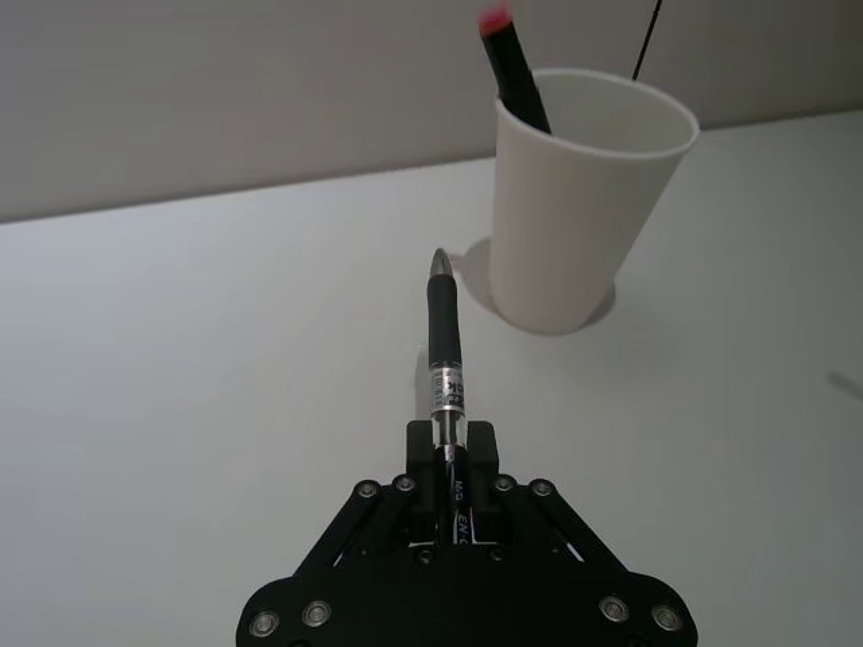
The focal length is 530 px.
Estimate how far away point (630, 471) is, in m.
0.234
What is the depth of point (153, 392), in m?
0.247
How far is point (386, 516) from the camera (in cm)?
14.2
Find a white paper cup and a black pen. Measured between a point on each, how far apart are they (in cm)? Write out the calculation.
White paper cup: pixel (576, 192), depth ≈ 21.9 cm
Black pen: pixel (445, 344), depth ≈ 18.9 cm
Difference in the image plane ≈ 8.3 cm
Depth difference = 21.9 - 18.9 = 3.0 cm
Straight-line distance = sqrt(difference in the image plane^2 + depth difference^2) = sqrt(8.3^2 + 3.0^2) = 8.8 cm
